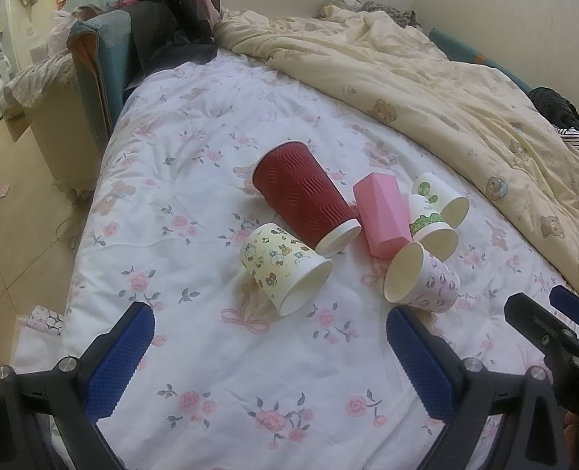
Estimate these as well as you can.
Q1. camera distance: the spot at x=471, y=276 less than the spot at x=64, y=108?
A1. yep

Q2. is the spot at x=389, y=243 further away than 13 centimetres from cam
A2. yep

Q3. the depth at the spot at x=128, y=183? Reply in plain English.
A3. The distance from the camera to the spot at x=128, y=183 is 32.0 centimetres.

